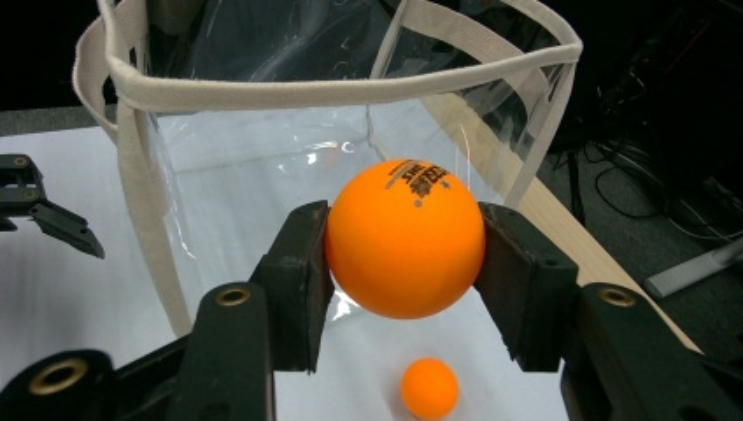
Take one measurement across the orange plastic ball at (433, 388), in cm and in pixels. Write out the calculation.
True size ≈ 3.8 cm
Edges: (402, 388), (458, 388)
Size in pixels = 458 - 402 = 56 px
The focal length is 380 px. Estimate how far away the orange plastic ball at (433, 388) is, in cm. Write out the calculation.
Distance from the camera = focal length * true size / size in pixels = 380 * 3.8 / 56 = 25.8 cm
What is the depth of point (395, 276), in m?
0.07
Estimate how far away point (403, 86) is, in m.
0.15
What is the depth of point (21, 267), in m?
0.29
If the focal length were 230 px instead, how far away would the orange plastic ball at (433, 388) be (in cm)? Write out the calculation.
Distance from the camera = focal length * true size / size in pixels = 230 * 3.8 / 56 = 15.6 cm
